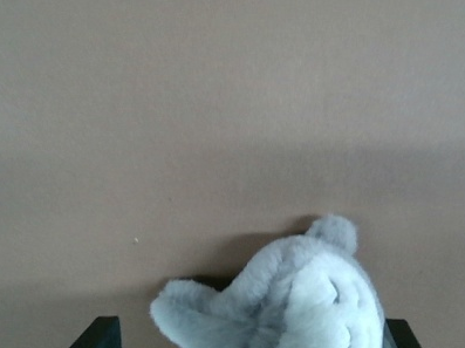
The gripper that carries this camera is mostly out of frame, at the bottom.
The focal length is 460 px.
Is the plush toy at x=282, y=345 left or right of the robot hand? Right.
